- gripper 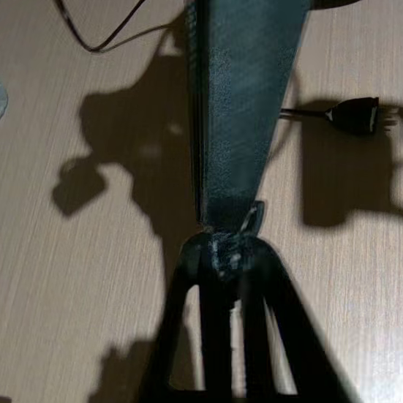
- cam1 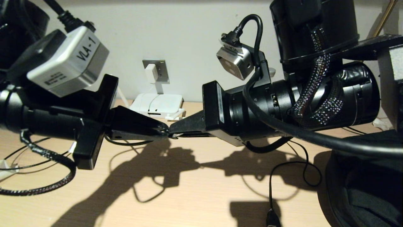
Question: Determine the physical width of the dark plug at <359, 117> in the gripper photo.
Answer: 3.7 cm.

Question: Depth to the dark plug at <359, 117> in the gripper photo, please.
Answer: 35.3 cm.

